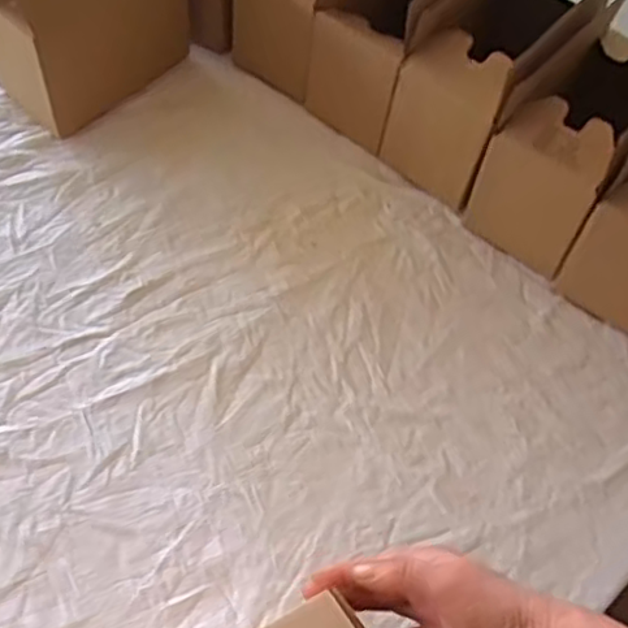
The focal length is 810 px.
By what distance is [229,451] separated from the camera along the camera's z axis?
0.695 metres

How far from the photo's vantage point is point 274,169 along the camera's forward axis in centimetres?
88.5

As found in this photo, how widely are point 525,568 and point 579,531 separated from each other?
0.059 metres

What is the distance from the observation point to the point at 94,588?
620 mm

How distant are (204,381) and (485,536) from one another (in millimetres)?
278

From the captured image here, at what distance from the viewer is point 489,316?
0.804 meters

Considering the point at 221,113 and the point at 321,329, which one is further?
the point at 221,113

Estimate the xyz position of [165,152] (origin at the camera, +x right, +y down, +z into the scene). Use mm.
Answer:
(-161, -174, 879)

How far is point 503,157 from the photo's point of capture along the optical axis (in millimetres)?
751

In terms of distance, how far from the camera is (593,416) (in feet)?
2.472

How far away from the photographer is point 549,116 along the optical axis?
72.6 cm

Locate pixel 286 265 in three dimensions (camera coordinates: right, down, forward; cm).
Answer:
(-2.8, -4.8, 81.4)

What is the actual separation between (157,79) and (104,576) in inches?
22.48

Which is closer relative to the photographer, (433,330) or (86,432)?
(86,432)

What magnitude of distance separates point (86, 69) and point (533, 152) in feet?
1.484

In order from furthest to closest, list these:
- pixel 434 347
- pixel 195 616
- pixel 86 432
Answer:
pixel 434 347
pixel 86 432
pixel 195 616

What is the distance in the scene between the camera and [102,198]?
0.831 meters

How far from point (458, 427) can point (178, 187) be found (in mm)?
379

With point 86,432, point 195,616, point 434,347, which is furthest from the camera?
point 434,347

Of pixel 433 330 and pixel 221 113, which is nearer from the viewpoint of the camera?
pixel 433 330

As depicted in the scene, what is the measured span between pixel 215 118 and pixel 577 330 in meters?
0.453

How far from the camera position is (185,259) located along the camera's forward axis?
799 millimetres

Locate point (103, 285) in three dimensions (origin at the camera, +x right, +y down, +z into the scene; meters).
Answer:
(-0.204, -0.027, 0.774)
